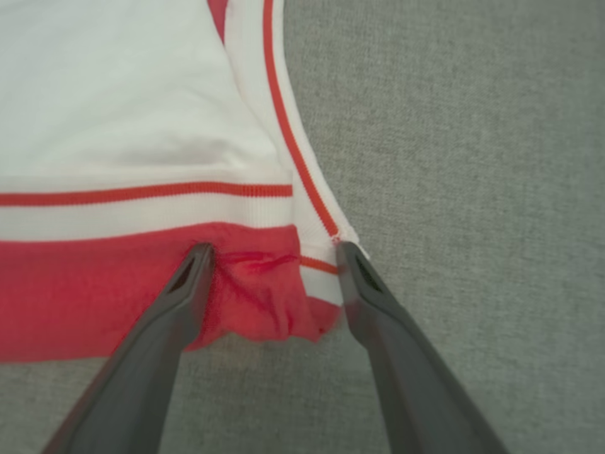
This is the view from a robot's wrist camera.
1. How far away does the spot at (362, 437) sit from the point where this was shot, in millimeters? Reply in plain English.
I'd say 97 mm.
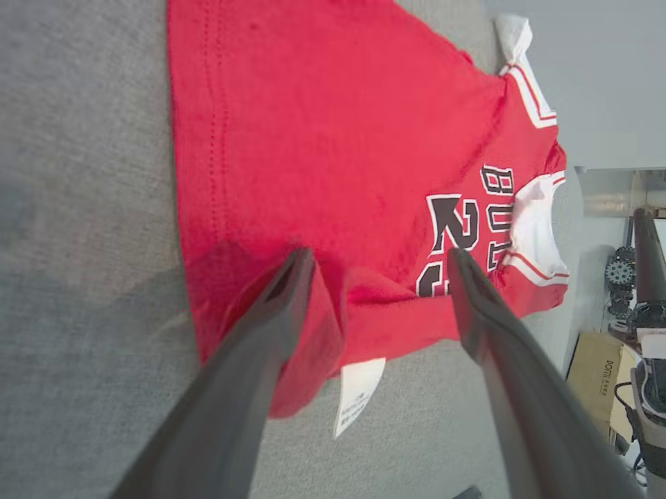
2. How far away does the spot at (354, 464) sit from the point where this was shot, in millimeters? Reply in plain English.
I'd say 212 mm.
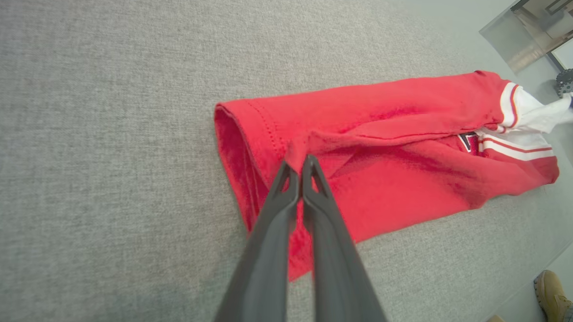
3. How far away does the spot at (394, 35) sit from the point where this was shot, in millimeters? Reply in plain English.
I'd say 281 mm.
